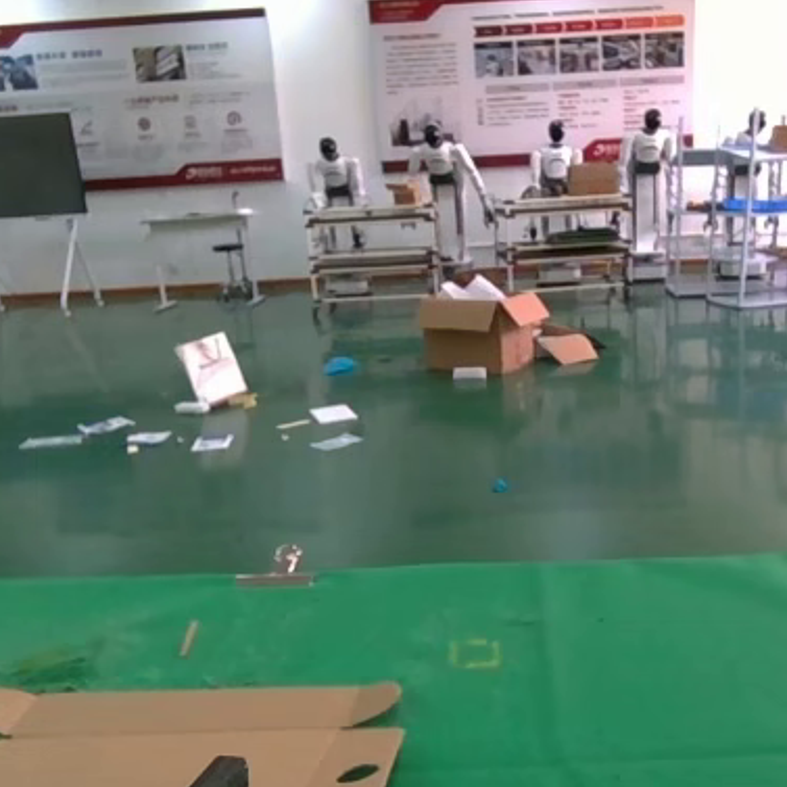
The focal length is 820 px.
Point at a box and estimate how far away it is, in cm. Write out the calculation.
Location: (466, 332)
Opposite edges: (425, 336), (533, 332)
Span in the image = sqrt((533 - 425)^2 + (336 - 332)^2) = 108 px
True span ≈ 58.4 cm
Distance from the camera = focal length * true span / span in the image = 820 * 58.4 / 108 = 443.4 cm
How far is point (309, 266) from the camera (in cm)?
640.6
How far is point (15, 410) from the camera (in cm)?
421.1
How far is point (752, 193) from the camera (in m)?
6.08
